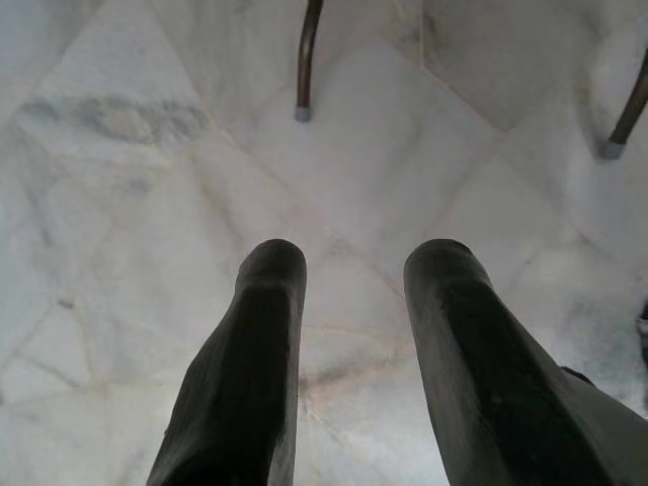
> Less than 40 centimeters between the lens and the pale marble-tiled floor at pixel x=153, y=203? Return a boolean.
false
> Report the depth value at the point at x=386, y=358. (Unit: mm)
Estimated at 648 millimeters.
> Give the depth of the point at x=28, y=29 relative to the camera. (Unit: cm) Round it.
83 centimeters, roughly.
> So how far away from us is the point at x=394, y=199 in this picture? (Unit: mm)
650 millimeters or so.
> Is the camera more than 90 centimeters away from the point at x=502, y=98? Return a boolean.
false
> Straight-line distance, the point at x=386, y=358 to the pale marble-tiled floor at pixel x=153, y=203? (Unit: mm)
They're about 473 millimeters apart.
